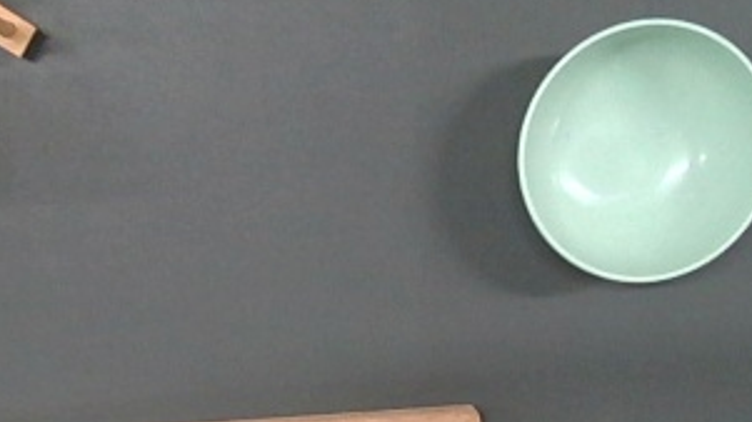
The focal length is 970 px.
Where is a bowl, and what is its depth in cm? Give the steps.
Pixel: (650, 128)
Opposite edges: (647, 21), (647, 280)
Apparent span = 280 - 21 = 259 px
Physical span ≈ 13.6 cm
Depth = focal length × physical span / apparent span = 970 × 13.6 / 259 = 50.9 cm
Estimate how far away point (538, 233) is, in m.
0.565
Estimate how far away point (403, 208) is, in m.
0.563
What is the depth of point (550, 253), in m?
0.567
